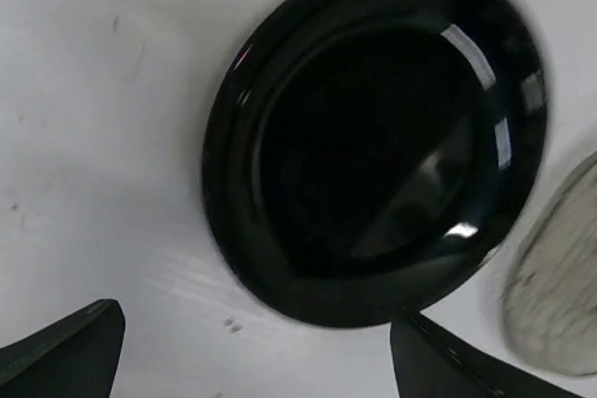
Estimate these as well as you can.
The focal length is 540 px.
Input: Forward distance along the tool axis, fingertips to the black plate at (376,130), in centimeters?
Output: It's 9.2 cm.
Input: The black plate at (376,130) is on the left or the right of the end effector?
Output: Pretty sure it's right.
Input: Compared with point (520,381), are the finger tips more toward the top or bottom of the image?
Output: The finger tips are nearer the top of the image than point (520,381).
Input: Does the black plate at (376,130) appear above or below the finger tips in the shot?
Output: In the shot, the black plate at (376,130) is above the finger tips.
